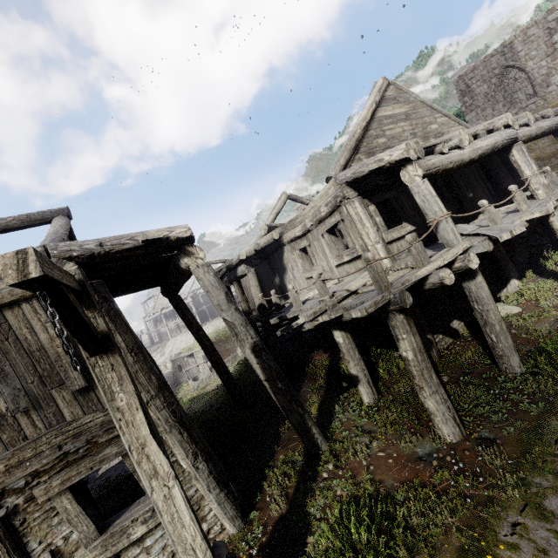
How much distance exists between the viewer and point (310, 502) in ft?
15.6

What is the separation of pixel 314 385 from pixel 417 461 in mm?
4402

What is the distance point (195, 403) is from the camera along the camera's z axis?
61.4 feet

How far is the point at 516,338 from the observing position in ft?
23.6

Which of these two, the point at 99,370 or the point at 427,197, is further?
the point at 427,197

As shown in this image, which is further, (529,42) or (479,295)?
(529,42)

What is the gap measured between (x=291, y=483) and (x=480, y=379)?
184 inches

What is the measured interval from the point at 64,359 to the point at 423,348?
19.8ft

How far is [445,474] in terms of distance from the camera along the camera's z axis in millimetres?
4258

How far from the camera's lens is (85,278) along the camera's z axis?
300 centimetres

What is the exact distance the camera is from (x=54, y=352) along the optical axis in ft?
14.6

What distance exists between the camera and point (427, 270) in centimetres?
529

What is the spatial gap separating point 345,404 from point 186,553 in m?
5.15

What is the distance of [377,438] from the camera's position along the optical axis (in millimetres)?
5711

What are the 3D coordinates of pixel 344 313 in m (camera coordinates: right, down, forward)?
(1.47, 0.77, 6.25)

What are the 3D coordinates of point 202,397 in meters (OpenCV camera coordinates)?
(-5.38, 8.34, 19.69)

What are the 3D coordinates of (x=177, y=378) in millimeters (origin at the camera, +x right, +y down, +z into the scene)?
(-11622, 11422, 31922)

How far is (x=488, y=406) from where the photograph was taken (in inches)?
209

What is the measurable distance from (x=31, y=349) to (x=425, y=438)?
6925 mm

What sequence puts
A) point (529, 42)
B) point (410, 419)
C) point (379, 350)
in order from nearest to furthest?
point (410, 419), point (379, 350), point (529, 42)

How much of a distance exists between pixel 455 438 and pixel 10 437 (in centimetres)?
702

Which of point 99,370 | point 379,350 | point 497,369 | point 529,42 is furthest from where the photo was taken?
point 529,42

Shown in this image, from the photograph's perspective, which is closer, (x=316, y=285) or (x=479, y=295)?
(x=479, y=295)
